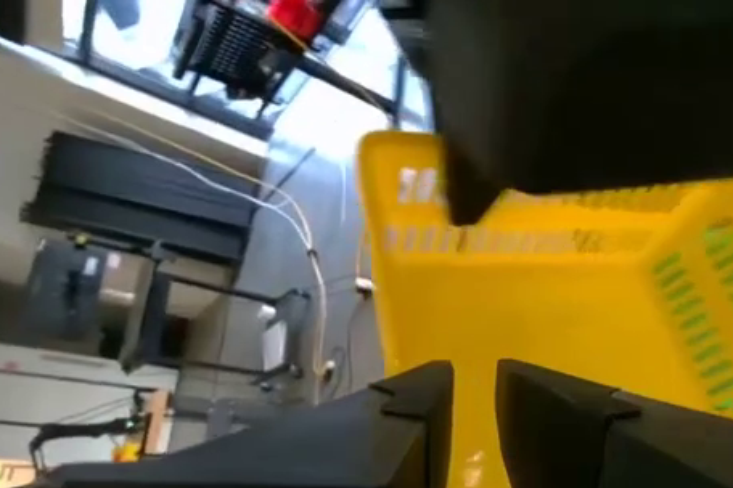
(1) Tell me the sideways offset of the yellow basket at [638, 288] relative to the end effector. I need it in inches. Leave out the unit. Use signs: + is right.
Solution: 3.5
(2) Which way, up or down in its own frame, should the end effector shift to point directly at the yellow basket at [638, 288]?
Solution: down
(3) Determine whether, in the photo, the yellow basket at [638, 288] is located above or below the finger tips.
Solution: above
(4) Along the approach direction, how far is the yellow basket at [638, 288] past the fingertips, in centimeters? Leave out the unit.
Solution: 13.3
